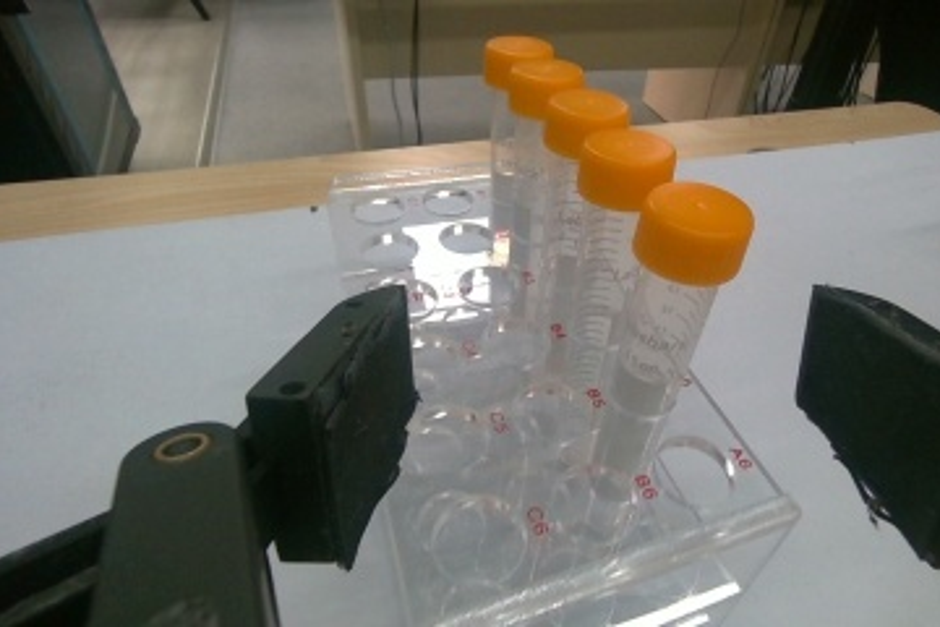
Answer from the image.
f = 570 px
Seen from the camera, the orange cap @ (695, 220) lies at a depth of 101 mm.
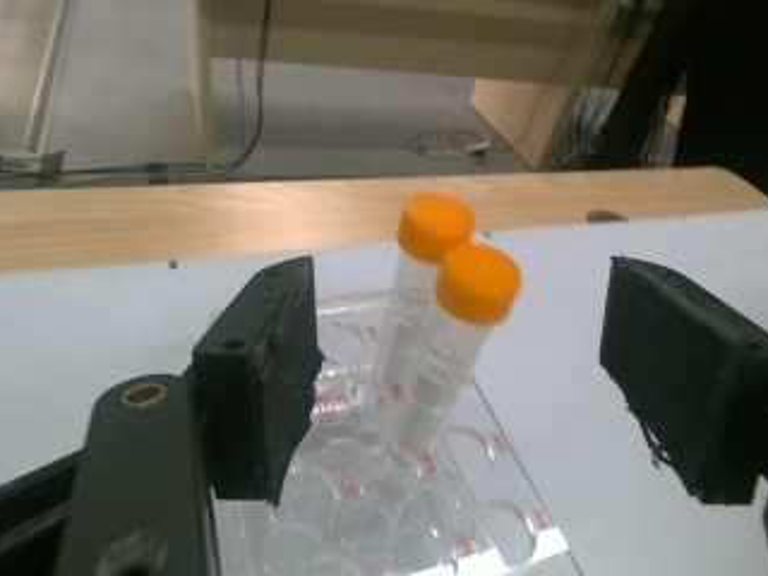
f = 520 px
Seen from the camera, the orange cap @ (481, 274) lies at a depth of 129 mm.
